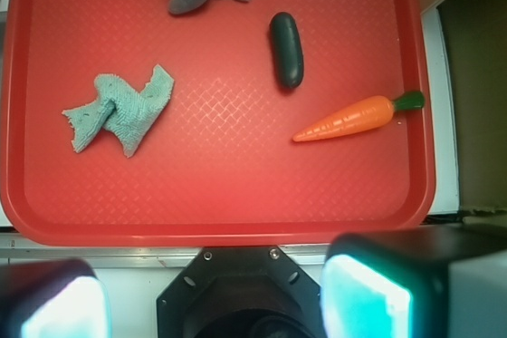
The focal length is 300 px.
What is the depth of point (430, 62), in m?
0.300
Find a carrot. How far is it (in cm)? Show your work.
Pixel: (347, 118)
Edges: (292, 139), (423, 96)
Size in pixels = √((423 − 292)² + (139 − 96)²) = 138 px
Physical size ≈ 13.1 cm
Distance from the camera = focal length × physical size / size in pixels = 300 × 13.1 / 138 = 28.5 cm
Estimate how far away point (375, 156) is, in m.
0.283
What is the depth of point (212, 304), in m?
0.214
